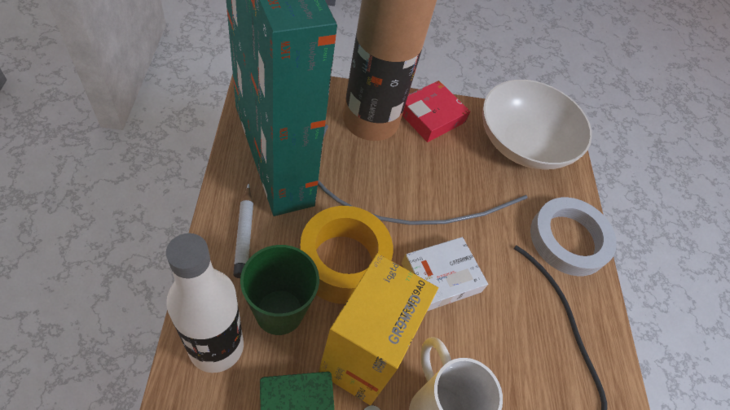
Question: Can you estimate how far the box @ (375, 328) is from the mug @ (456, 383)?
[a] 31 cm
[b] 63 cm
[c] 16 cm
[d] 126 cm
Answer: c

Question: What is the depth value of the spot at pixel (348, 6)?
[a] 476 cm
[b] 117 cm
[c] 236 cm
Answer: c

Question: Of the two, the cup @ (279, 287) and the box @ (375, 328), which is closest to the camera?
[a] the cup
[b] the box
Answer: b

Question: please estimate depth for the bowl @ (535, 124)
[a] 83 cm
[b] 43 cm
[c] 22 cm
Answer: a

